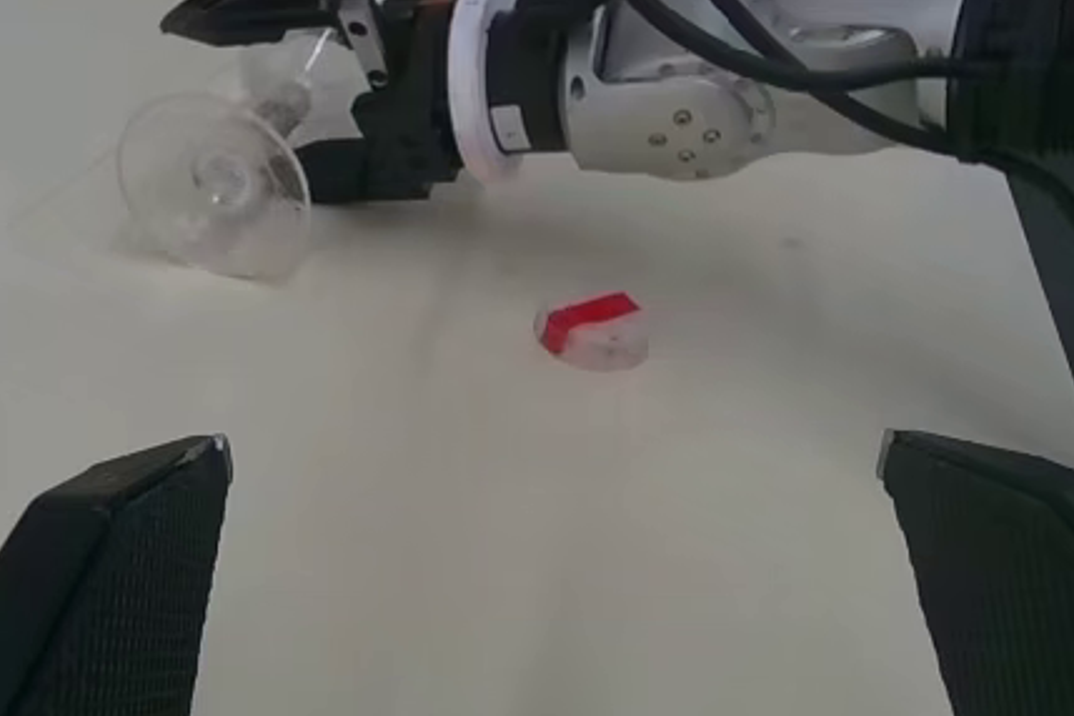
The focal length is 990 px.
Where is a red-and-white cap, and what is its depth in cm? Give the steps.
Pixel: (589, 329)
Opposite edges: (583, 302), (604, 371)
Apparent size = √((604 - 583)² + (371 - 302)²) = 72 px
True size ≈ 2.5 cm
Depth = focal length × true size / apparent size = 990 × 2.5 / 72 = 34.4 cm
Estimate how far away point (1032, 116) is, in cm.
26.7
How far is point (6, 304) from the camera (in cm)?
31.6
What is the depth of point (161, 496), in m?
0.083
